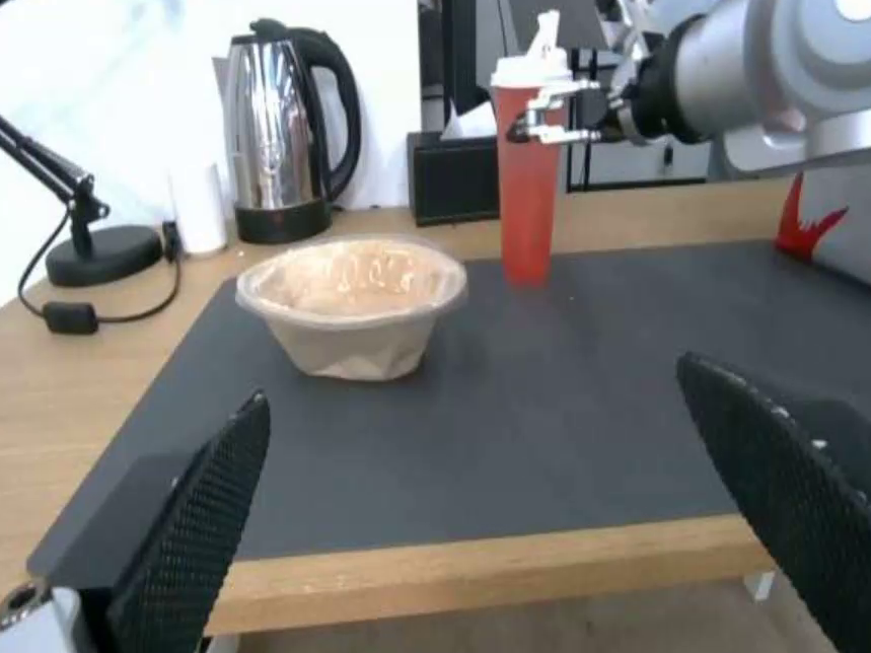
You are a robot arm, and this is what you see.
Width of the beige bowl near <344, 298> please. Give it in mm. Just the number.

174

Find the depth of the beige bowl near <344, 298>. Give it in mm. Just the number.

511

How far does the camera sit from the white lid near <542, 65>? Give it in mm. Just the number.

515

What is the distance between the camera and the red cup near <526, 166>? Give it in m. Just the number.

0.545

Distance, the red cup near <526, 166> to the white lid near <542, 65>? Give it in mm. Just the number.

78

